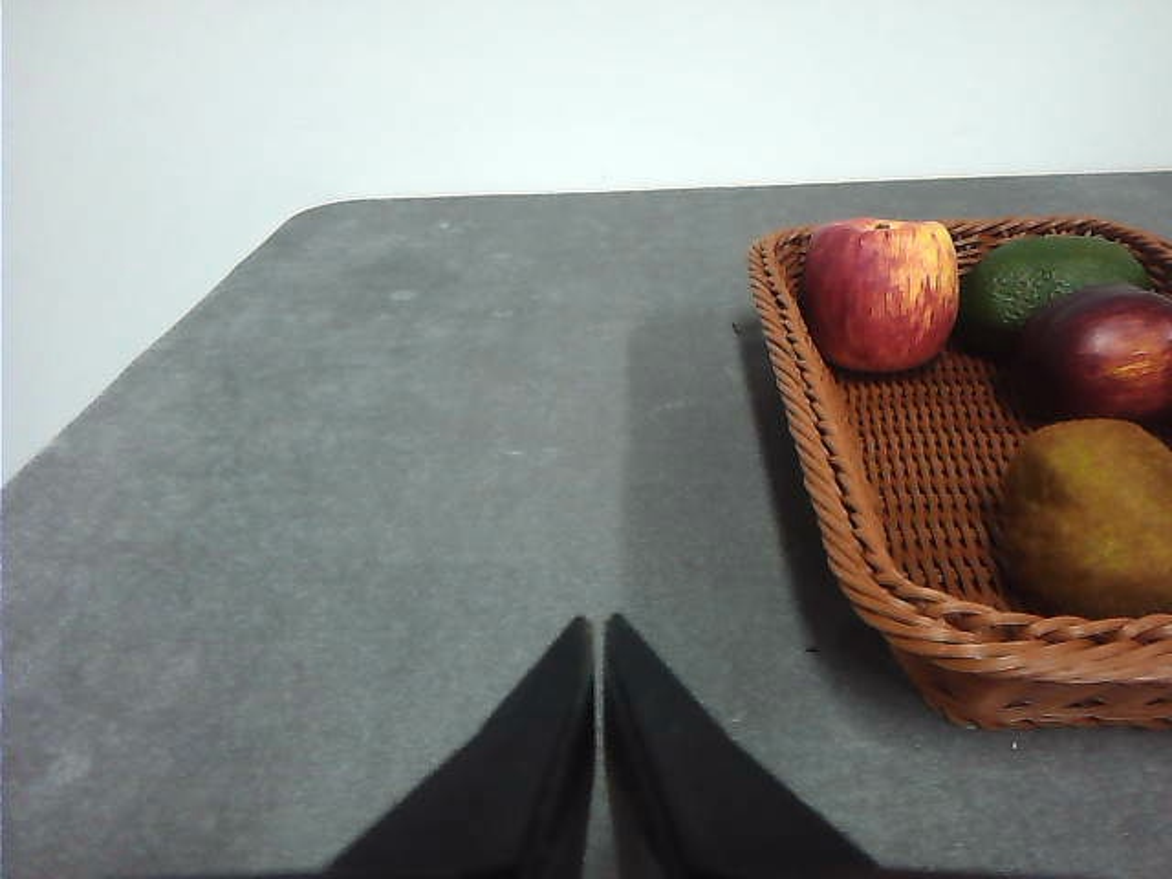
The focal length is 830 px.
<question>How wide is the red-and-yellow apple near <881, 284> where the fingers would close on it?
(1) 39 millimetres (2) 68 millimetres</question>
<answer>2</answer>
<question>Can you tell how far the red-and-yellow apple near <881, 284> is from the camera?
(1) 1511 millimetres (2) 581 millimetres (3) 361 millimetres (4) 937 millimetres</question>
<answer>3</answer>
